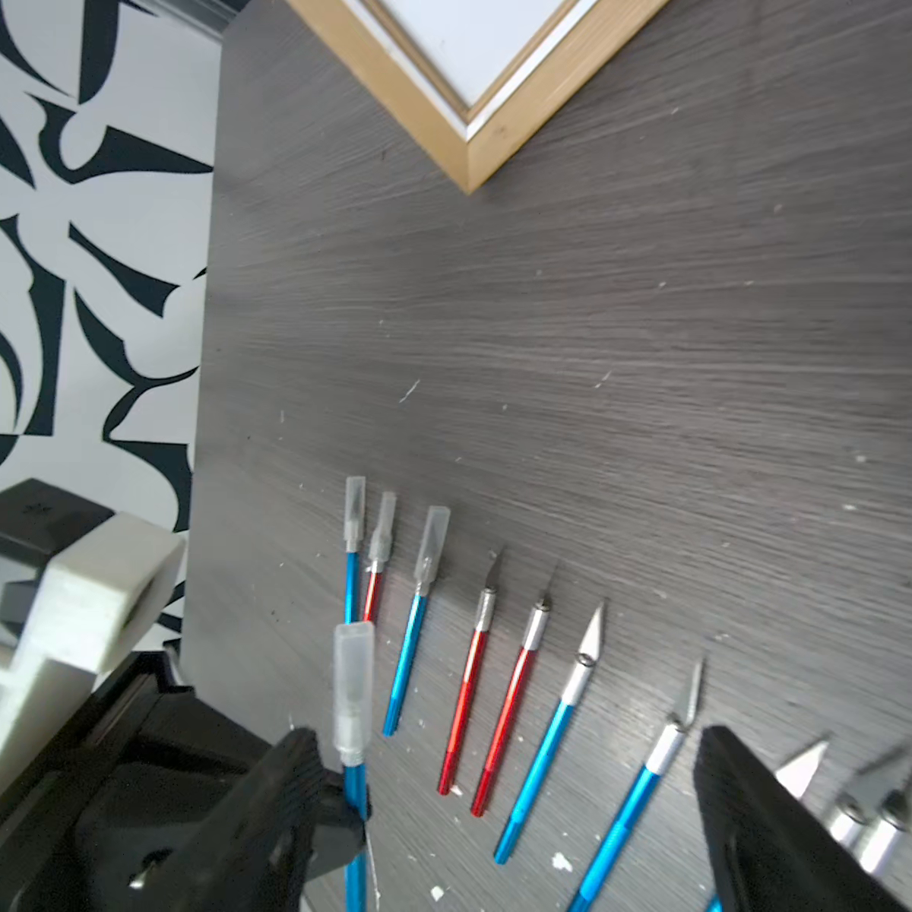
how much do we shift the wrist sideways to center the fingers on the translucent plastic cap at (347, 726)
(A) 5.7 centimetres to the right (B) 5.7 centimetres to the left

(B) 5.7 centimetres to the left

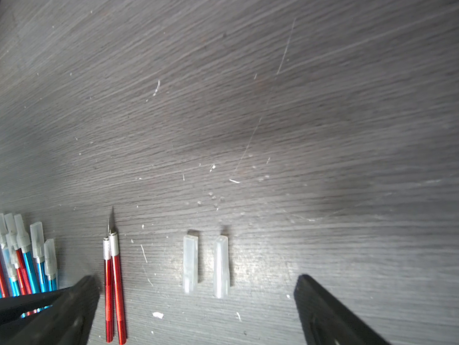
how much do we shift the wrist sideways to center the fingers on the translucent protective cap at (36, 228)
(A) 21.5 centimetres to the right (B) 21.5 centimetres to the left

(B) 21.5 centimetres to the left

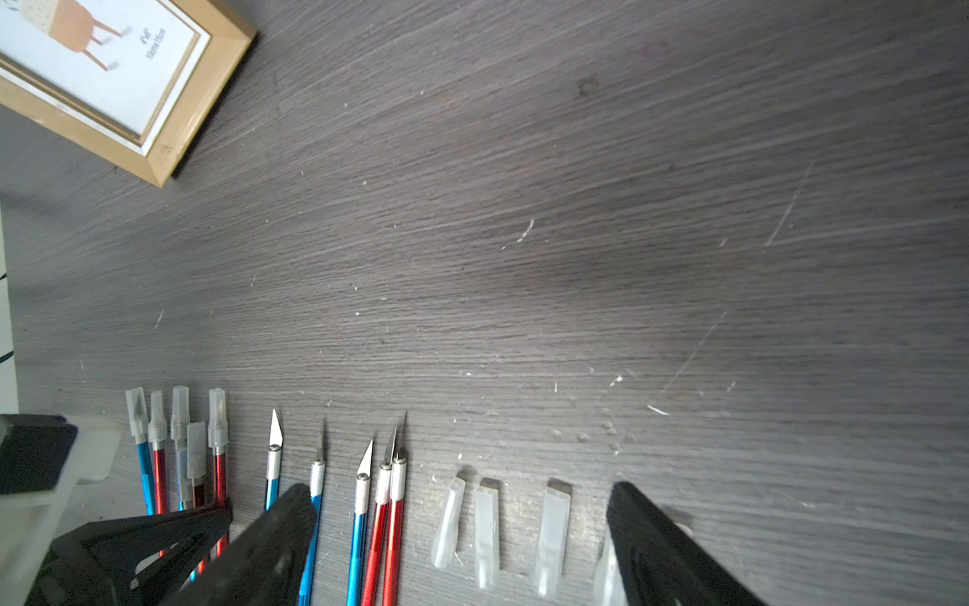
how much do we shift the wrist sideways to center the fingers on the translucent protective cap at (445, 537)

1.3 centimetres to the left

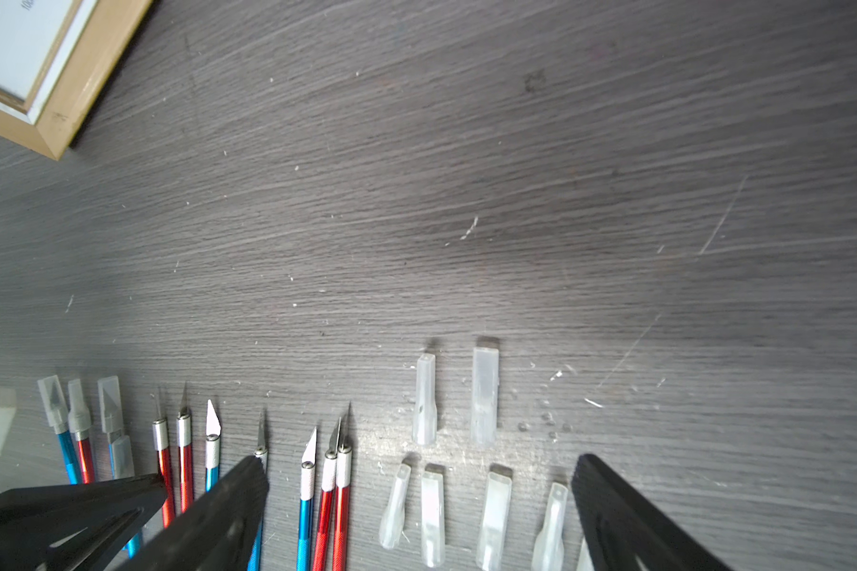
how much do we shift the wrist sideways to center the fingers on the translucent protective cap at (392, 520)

2.0 centimetres to the left

